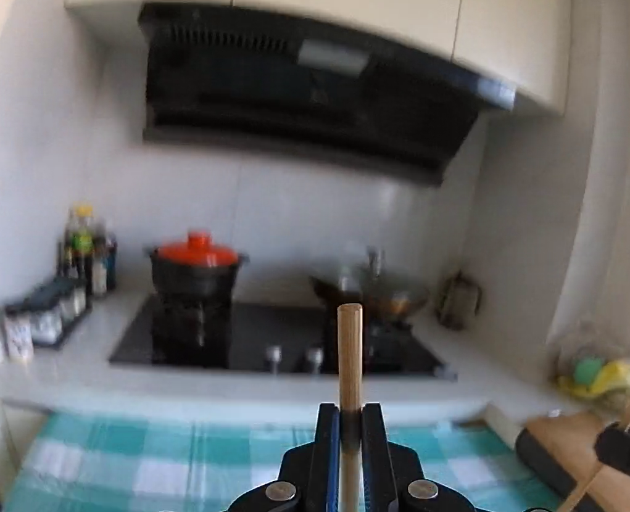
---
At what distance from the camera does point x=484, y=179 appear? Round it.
120 cm
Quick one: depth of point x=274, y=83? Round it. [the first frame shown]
89 cm
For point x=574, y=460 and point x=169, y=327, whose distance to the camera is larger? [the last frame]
point x=169, y=327
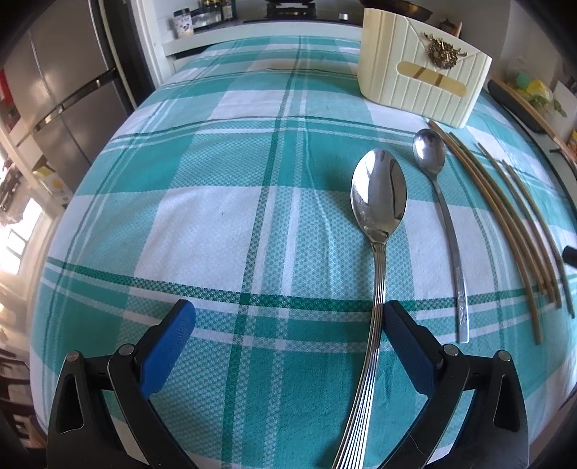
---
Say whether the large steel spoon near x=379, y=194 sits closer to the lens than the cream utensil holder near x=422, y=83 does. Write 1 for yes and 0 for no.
1
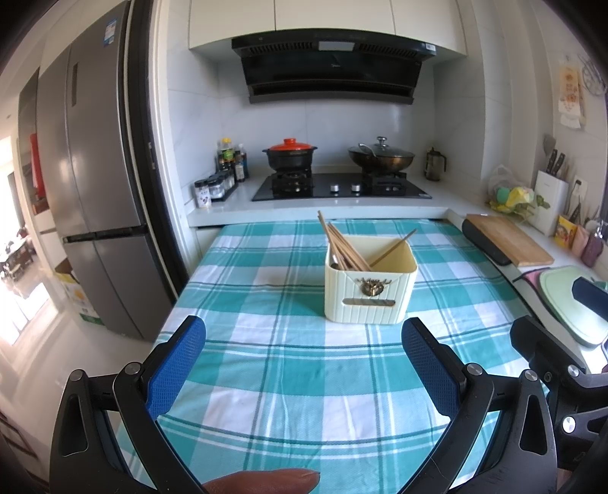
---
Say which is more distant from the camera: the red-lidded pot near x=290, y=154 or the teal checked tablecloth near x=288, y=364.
the red-lidded pot
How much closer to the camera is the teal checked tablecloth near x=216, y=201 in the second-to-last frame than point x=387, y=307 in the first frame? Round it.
68 cm
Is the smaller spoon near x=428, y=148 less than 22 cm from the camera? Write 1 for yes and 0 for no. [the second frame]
1
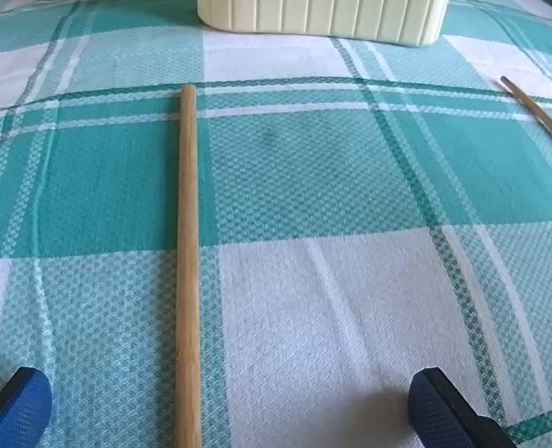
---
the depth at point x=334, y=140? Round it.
18 cm
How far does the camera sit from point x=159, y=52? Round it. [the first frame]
77 cm
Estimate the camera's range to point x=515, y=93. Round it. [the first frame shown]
83 cm
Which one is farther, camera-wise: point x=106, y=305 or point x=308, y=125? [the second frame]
point x=308, y=125
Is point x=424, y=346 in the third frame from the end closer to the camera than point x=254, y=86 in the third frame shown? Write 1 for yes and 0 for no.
1
